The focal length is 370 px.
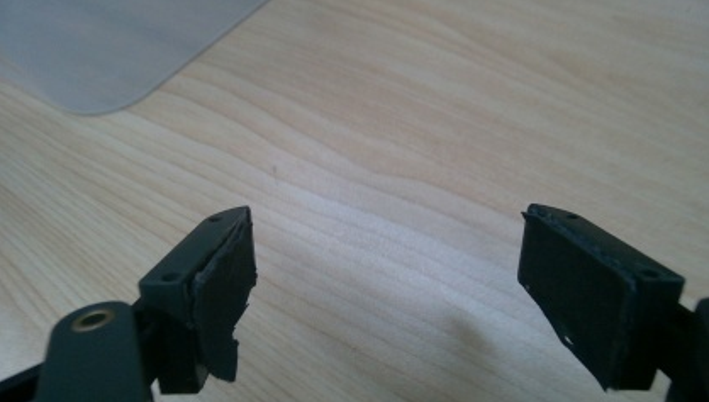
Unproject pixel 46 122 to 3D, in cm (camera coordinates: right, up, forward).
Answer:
(-14.3, 3.6, 17.0)

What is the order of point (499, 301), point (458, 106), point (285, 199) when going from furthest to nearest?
1. point (458, 106)
2. point (285, 199)
3. point (499, 301)

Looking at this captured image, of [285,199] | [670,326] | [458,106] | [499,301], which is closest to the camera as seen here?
[670,326]

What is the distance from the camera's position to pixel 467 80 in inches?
7.07

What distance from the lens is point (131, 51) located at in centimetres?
19.7

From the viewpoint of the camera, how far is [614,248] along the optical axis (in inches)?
2.73

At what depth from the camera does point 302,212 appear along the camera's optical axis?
0.467 feet

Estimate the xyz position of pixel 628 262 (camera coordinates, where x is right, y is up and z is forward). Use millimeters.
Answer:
(48, -11, 64)

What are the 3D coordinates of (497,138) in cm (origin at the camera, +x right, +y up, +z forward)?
(6.3, 2.7, 16.0)

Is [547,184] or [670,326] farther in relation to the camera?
[547,184]

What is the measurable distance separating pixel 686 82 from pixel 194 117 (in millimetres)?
234

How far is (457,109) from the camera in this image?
0.170 metres

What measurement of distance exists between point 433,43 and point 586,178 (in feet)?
0.339

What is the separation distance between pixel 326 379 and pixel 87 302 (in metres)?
0.086

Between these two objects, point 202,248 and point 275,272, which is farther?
point 275,272

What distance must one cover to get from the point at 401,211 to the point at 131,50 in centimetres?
17.2

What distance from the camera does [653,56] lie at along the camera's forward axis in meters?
0.186

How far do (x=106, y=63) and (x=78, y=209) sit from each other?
0.299ft

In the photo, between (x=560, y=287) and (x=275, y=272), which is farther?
(x=275, y=272)

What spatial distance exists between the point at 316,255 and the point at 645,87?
0.576 ft

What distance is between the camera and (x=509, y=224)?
0.452 feet

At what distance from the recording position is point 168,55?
0.194 meters

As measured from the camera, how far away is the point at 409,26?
0.671 ft
